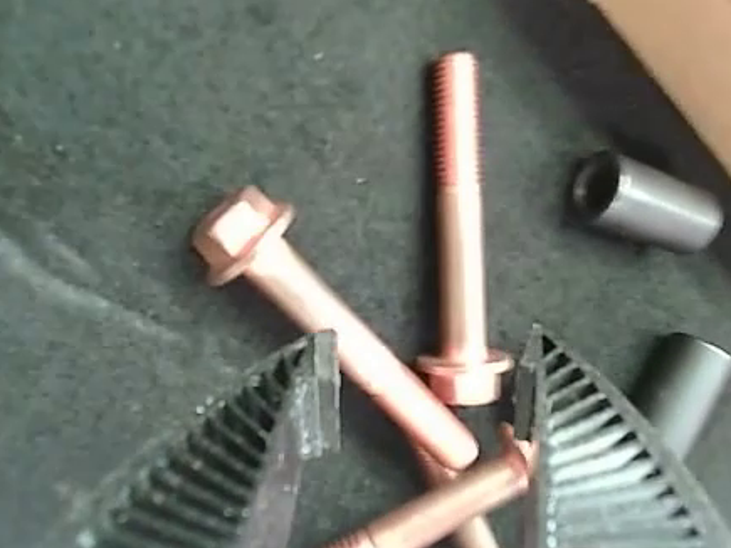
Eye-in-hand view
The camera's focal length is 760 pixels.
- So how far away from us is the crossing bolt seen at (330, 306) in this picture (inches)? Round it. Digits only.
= 6
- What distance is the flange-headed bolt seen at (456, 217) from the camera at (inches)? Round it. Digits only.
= 7
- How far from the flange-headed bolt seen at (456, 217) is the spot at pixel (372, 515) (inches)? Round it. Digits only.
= 3
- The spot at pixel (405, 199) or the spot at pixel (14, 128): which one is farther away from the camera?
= spot at pixel (405, 199)
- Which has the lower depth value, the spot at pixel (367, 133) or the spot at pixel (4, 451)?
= spot at pixel (4, 451)
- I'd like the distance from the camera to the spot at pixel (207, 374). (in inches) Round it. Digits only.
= 6
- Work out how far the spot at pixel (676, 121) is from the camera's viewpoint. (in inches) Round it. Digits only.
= 8
